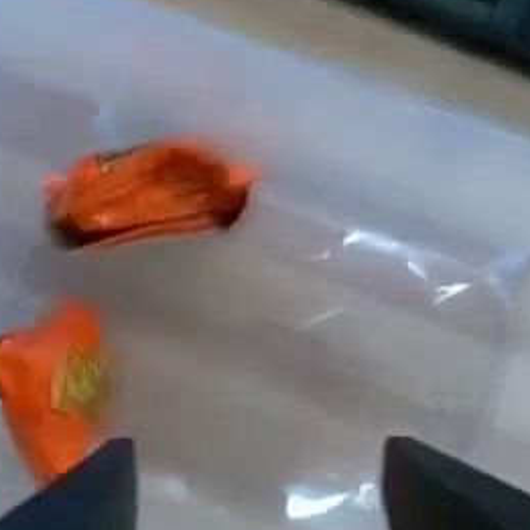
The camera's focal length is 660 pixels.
1. From the camera's view, to catch the orange wrapper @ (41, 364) before it topples sideways into the orange-wrapped candy @ (153, 189), put the support on its left or right side?
Right.
2. If the orange-wrapped candy @ (153, 189) and the orange wrapper were packed in a box in reverse order from how the photo shows them, which side would the orange wrapper be on, left or right?
Right.
3. Rotating the picture 90 degrees counterclockwise, which would sit farther left, the orange wrapper or the orange-wrapped candy @ (153, 189)?
The orange-wrapped candy.
4. If objects in the photo were listed from top to bottom, which of the orange wrapper or the orange-wrapped candy @ (153, 189) would come later?
The orange wrapper.
